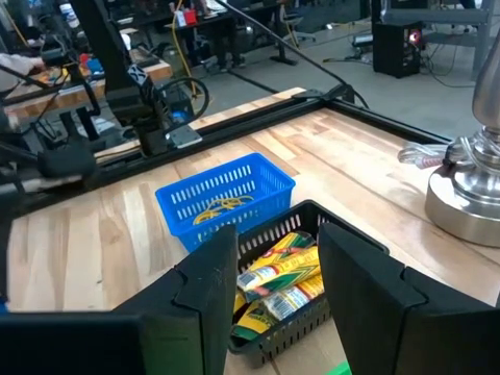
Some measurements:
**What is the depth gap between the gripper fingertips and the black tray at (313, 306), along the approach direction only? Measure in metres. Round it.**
0.13 metres

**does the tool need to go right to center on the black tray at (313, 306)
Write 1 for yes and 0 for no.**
1

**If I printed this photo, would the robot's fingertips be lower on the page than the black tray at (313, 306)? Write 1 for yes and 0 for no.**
0

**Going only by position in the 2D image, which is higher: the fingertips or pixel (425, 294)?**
the fingertips

